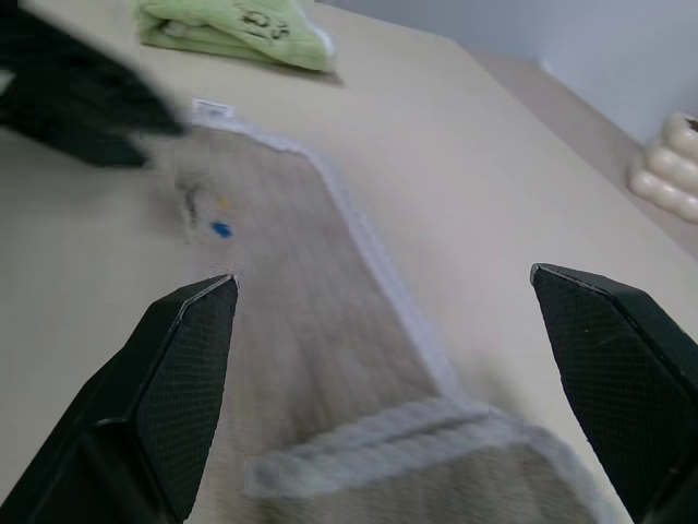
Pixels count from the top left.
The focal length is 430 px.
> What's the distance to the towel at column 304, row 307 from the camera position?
about 7.3 in
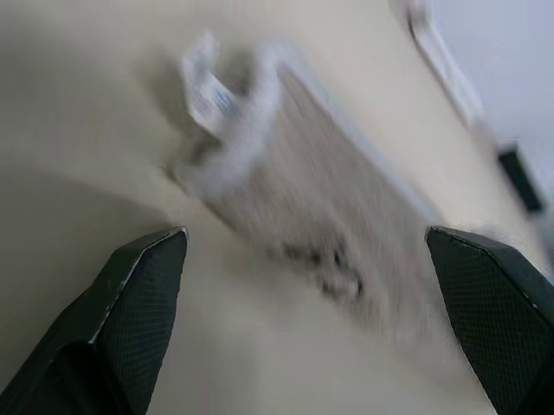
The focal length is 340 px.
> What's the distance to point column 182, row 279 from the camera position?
about 3.7 in
